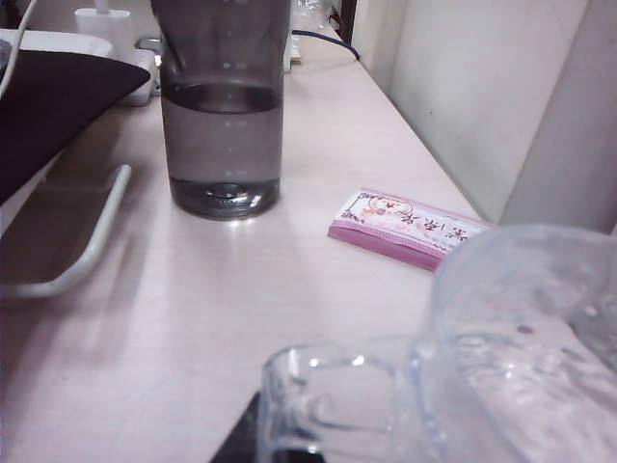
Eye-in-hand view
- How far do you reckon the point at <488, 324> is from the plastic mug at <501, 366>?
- 0.9 inches
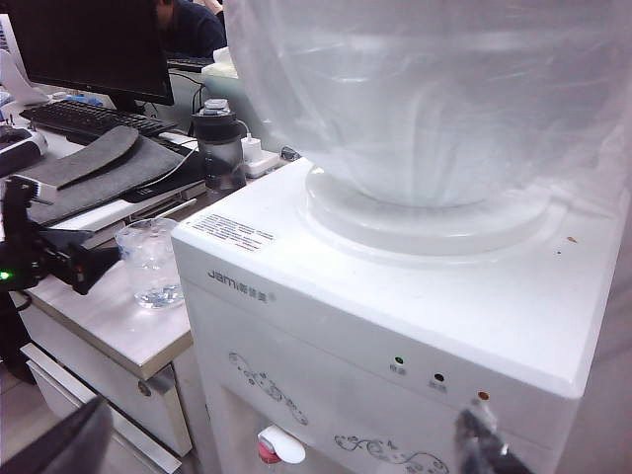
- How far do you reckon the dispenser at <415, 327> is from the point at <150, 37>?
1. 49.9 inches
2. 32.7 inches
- 2.
